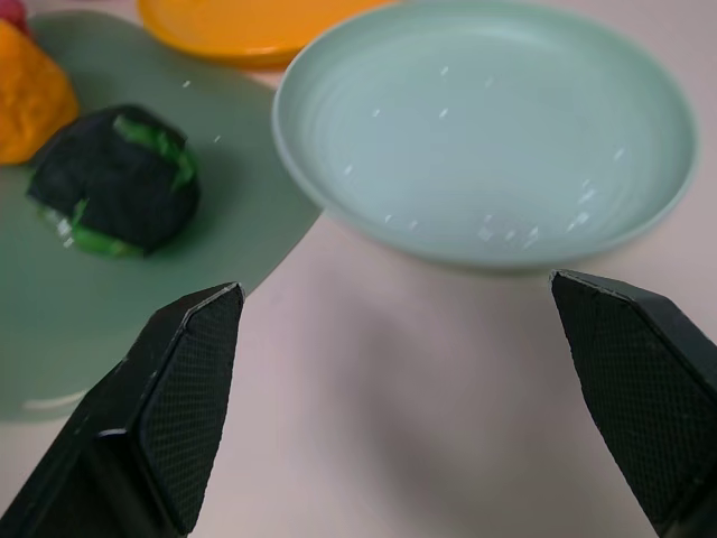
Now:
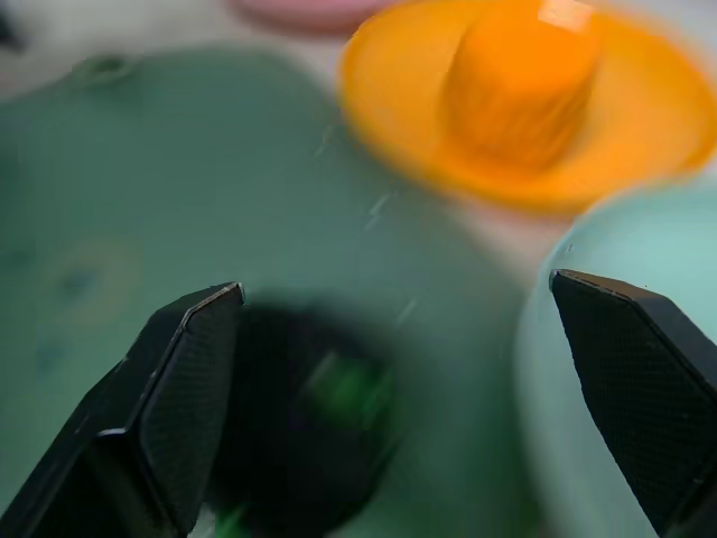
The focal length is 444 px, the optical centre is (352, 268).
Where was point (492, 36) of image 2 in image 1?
out of view
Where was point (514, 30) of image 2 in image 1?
out of view
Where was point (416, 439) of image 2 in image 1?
[209, 222]
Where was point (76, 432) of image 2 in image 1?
on the gripper
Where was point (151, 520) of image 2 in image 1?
on the gripper
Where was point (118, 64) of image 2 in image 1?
out of view
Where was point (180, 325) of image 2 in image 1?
on the gripper
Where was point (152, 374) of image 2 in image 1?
on the gripper
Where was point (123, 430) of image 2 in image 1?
on the gripper
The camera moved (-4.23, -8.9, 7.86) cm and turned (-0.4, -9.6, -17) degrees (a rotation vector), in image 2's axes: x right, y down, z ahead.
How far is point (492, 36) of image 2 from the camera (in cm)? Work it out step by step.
Match in image 1: out of view, so can't triangulate
Depth by eye ~ 18.7 cm
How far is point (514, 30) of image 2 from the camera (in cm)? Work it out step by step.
Match in image 1: out of view, so can't triangulate
Depth by eye ~ 18.7 cm
